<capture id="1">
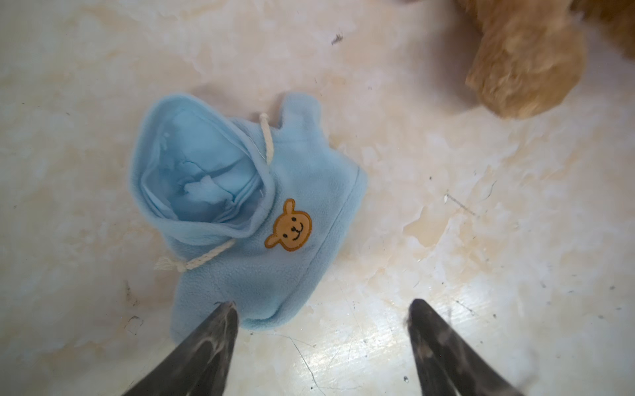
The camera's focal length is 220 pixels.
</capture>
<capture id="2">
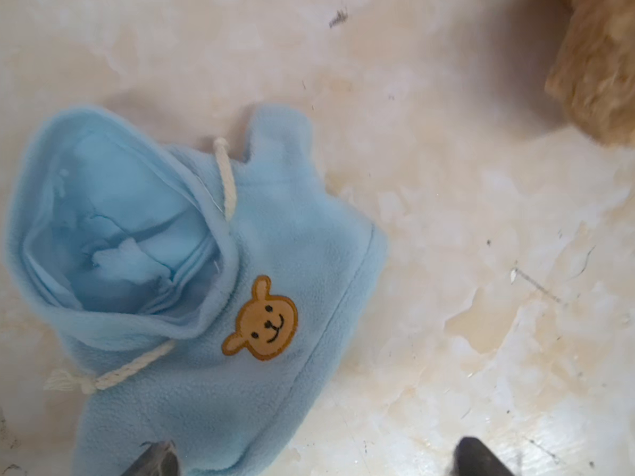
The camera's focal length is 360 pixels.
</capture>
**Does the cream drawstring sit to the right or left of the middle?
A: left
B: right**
A

